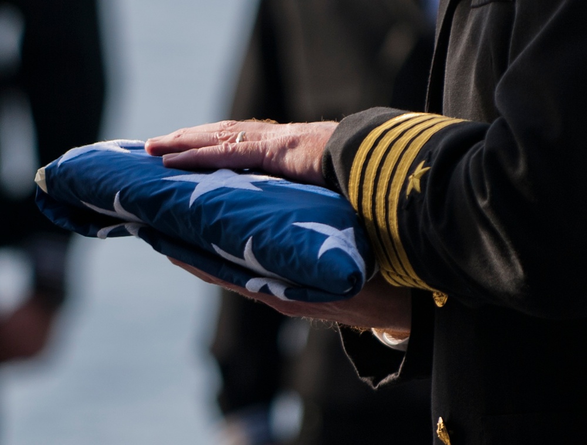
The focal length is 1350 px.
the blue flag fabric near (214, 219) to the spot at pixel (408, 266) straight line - 0.14 meters
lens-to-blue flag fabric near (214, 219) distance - 0.95 meters
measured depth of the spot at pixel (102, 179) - 1.01 meters
